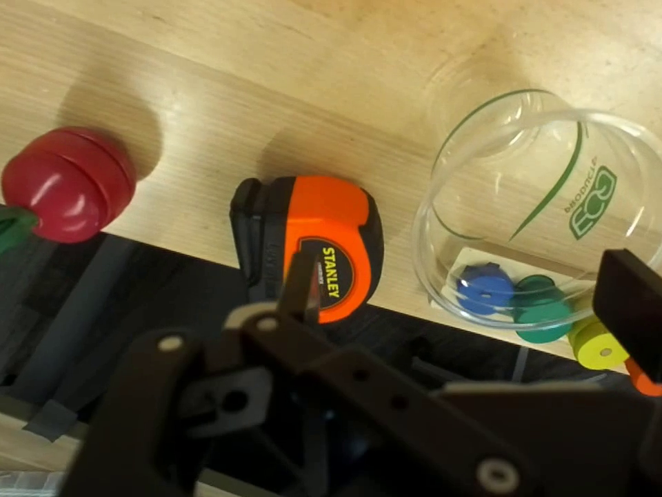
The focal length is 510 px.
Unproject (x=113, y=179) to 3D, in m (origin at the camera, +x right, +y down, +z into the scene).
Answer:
(-0.113, -0.036, 0.278)

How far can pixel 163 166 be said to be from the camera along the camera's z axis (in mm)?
310

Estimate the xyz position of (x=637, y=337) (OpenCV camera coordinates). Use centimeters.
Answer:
(8.3, 2.4, 13.0)

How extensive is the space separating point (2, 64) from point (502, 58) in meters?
0.260

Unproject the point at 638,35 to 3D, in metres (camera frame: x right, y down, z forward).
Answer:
(0.155, -0.108, 0.244)

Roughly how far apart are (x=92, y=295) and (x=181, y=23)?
1.921 feet

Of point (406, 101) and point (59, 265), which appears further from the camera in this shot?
point (59, 265)

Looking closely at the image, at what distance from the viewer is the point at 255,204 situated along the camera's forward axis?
272mm

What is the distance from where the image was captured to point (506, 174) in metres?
0.296

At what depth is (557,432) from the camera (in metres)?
0.080

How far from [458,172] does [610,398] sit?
0.224 meters

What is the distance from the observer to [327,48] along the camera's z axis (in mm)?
262

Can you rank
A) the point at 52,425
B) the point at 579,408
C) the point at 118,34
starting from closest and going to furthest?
the point at 579,408
the point at 118,34
the point at 52,425

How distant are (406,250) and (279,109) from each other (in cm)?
12.1

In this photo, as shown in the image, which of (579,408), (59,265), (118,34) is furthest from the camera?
(59,265)

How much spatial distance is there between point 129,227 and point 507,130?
0.793 feet

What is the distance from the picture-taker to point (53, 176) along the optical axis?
0.843 ft

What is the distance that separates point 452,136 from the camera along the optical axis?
279mm

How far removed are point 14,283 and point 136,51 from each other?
1.307 m

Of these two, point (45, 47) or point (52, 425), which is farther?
point (52, 425)

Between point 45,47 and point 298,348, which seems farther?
point 45,47

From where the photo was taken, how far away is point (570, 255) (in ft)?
1.070

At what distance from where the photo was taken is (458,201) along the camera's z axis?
310mm
